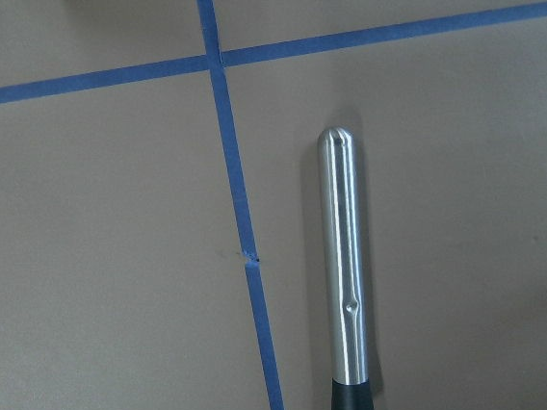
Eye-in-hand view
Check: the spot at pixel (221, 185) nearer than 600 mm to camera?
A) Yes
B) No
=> A)
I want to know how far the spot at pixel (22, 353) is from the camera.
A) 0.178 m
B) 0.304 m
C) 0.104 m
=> B)
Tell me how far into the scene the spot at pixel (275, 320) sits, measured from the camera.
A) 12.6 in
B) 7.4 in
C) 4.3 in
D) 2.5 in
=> A)
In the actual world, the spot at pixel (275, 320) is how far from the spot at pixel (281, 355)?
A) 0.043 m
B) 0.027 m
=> B)
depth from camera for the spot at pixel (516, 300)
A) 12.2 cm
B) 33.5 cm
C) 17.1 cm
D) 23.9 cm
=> B)
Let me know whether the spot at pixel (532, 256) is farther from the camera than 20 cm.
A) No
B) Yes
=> B)
